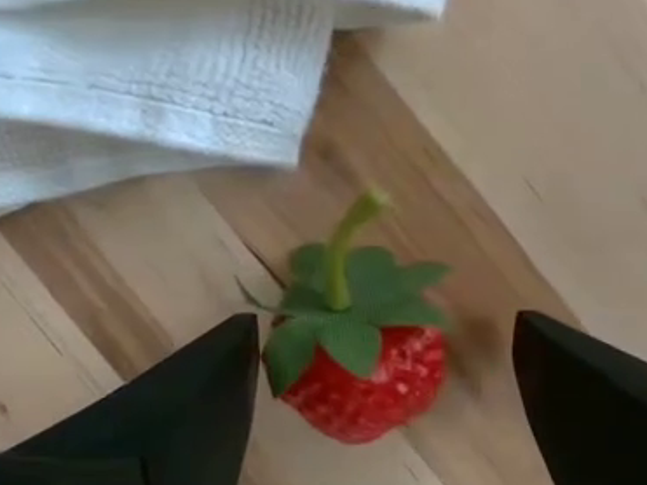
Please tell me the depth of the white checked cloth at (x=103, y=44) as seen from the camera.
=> 87 mm
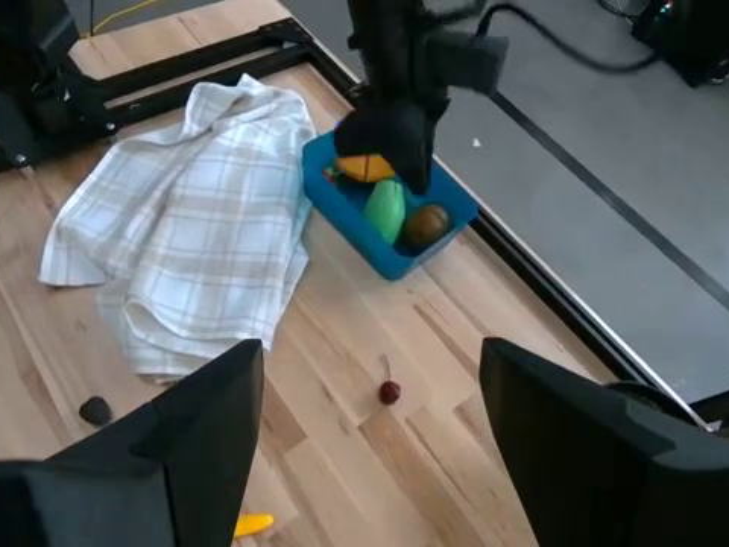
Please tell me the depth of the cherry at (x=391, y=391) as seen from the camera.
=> 484 mm
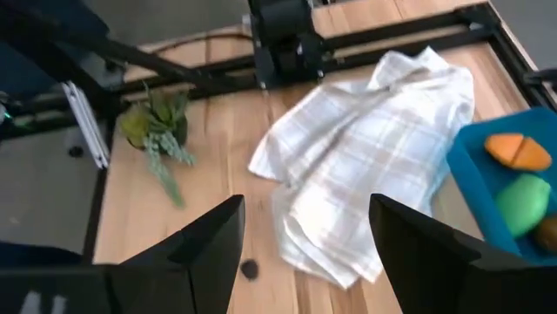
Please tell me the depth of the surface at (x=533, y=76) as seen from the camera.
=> 434 mm
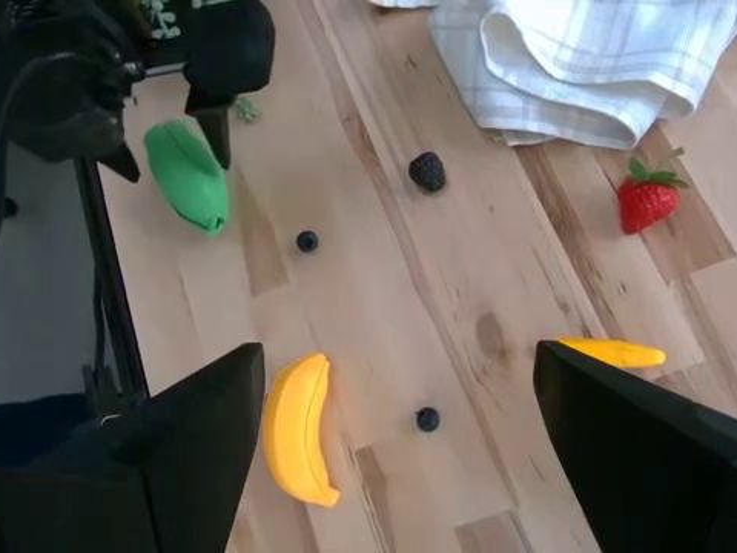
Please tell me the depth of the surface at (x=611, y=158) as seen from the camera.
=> 329 mm
